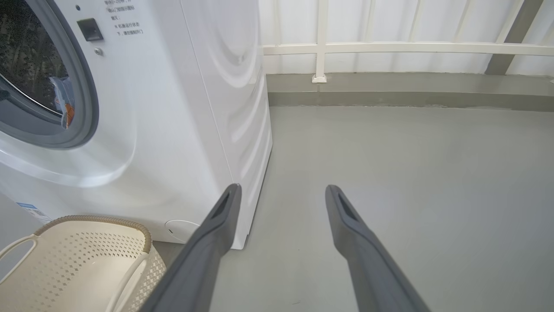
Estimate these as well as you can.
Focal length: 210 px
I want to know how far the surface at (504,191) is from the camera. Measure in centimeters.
Estimated at 52.9 centimeters.
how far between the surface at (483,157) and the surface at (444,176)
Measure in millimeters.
176 millimeters
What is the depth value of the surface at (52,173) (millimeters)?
It's 385 millimeters away.
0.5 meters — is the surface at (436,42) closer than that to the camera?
No
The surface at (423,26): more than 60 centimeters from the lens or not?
Yes
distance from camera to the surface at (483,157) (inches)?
About 25.0 inches.
